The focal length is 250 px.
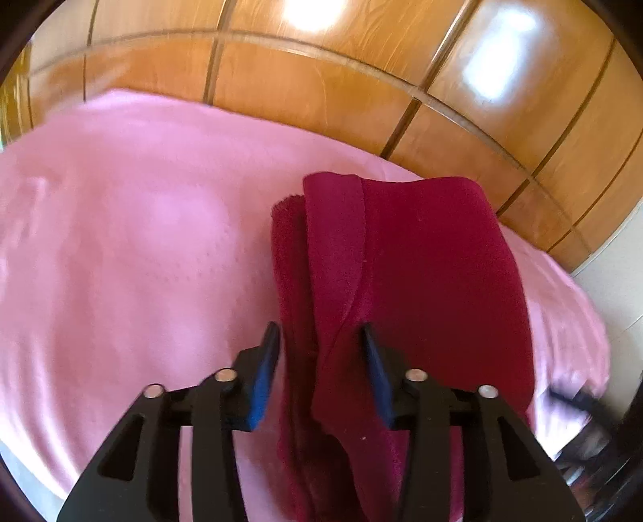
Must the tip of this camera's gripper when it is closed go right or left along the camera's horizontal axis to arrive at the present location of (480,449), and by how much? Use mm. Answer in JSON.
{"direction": "right", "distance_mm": 46}

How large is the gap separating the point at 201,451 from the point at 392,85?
1.661 ft

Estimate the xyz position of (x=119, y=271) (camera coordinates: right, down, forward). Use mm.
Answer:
(-154, 3, 141)

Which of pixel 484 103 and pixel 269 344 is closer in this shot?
pixel 269 344

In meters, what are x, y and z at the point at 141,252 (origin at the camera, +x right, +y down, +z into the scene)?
(-0.142, -0.012, 0.155)

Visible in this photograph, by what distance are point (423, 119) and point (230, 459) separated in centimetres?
52.8

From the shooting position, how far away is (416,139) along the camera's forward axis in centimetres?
42.7

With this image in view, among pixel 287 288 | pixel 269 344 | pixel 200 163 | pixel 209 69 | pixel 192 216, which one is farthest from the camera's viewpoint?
pixel 209 69

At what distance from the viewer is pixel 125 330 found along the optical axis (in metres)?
0.12

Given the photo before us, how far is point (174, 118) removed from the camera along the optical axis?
29.0 centimetres

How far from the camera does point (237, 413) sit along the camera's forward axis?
6.4cm

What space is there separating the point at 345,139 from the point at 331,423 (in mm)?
474

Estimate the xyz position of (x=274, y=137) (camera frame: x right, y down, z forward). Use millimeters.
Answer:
(-75, -200, 339)

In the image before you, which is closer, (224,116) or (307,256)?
(307,256)

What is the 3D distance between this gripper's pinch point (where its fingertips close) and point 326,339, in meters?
0.005

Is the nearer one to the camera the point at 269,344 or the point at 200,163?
the point at 269,344

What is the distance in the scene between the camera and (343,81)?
0.35 m

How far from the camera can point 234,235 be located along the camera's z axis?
192 mm

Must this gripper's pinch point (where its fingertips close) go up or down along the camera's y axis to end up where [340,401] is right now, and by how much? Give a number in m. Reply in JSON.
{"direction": "down", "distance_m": 0.031}

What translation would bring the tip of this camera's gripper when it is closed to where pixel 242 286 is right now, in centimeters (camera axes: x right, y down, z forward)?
(-5.7, -2.2, 3.9)

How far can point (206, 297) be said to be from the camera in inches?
6.14

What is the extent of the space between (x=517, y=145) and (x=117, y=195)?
704mm

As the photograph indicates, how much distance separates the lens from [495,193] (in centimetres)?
49.8

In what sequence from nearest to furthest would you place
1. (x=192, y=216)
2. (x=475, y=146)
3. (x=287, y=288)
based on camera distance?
1. (x=287, y=288)
2. (x=192, y=216)
3. (x=475, y=146)

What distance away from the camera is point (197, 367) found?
0.13 m

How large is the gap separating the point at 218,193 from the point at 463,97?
0.46 m

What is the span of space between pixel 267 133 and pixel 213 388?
378mm
